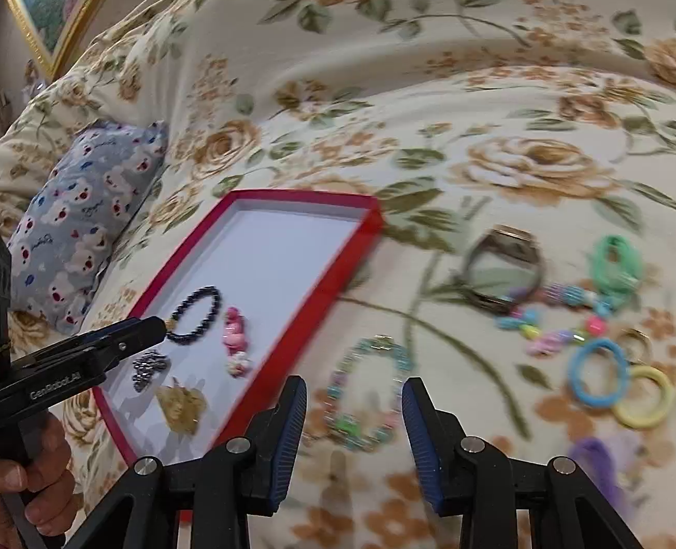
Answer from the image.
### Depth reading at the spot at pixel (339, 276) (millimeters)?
Looks like 234 mm.

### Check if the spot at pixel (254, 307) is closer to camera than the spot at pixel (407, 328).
no

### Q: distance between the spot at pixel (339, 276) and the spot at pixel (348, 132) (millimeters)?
Close to 284 mm.

